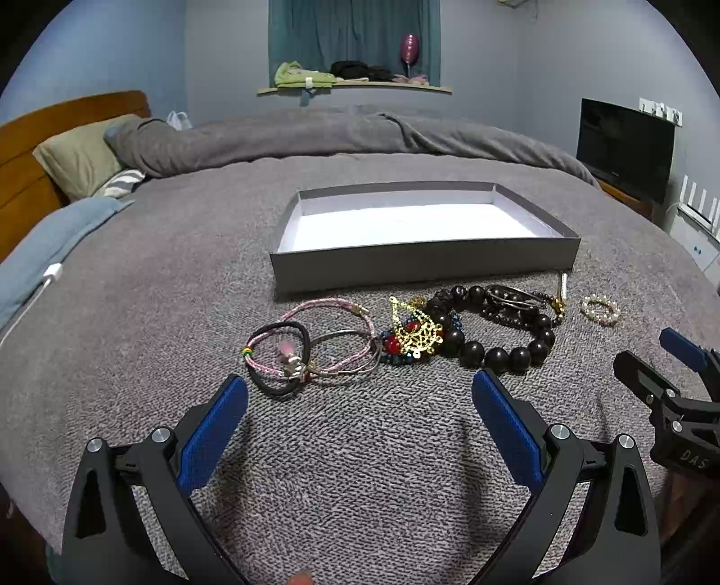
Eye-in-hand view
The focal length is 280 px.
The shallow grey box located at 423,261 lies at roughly 20.6 centimetres from the camera.
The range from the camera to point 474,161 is 67.5 centimetres.
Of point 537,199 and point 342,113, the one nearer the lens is point 537,199.
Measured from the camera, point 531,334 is 16.7 centimetres away.
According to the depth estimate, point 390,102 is 190.1 centimetres from the camera.
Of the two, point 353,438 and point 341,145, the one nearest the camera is point 353,438.
